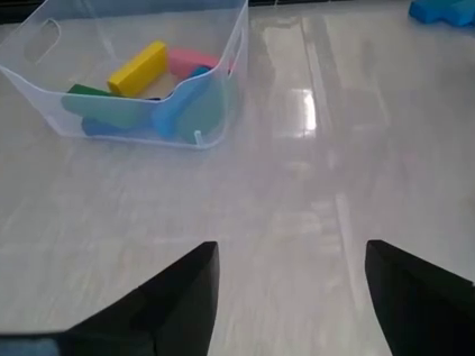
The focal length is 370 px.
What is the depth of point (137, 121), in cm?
31.7
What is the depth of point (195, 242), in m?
0.28
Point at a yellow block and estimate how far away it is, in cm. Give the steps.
Position in the image: (146, 66)
Edges: (132, 60), (150, 82)
Size in pixels = √((150 - 132)² + (82 - 60)²) = 28 px
Real size ≈ 2.8 cm
Distance = focal length × real size / size in pixels = 370 × 2.8 / 28 = 37.0 cm
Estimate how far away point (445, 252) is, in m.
0.26
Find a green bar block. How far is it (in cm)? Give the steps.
Position in the image: (118, 111)
Edges: (64, 95), (143, 118)
Size in pixels = √((143 - 64)² + (118 - 95)²) = 82 px
Real size ≈ 6.6 cm
Distance = focal length × real size / size in pixels = 370 × 6.6 / 82 = 29.8 cm
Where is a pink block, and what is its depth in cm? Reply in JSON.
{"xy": [185, 60], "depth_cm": 35.8}
